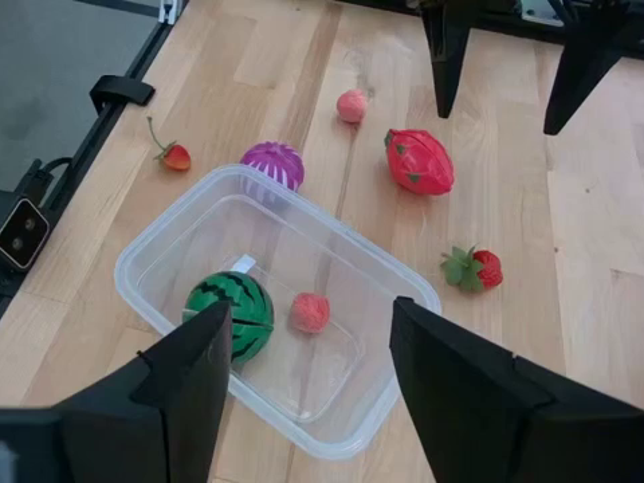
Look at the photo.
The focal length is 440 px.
A hand sweeping in sideways from the right side of the frame would come level with which one first, the pink ball @ (350,101) or the strawberry @ (472,267)?
Answer:
the strawberry
If the photo were cut along a vertical line running between the green striped watermelon @ (228,286) and the strawberry @ (472,267), which piece would hold the green striped watermelon @ (228,286), the right or left one?
Answer:
left
The arm sets a ruler down so it separates the green striped watermelon @ (228,286) from the pink ball @ (350,101). Which side of the ruler is the green striped watermelon @ (228,286) on in the image, right or left?
Answer:
left
